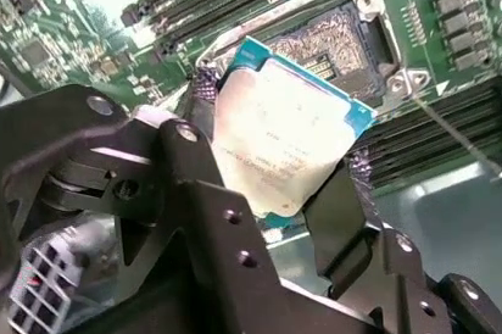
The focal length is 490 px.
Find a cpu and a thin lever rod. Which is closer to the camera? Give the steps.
Cpu: pixel (284, 137), depth: about 14.4 cm
Thin lever rod: pixel (450, 127), depth: about 25.8 cm
Compare the depths: 14.4 < 25.8
Closer: cpu
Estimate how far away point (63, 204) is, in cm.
10.0
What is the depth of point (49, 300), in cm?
30.7
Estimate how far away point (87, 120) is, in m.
0.097
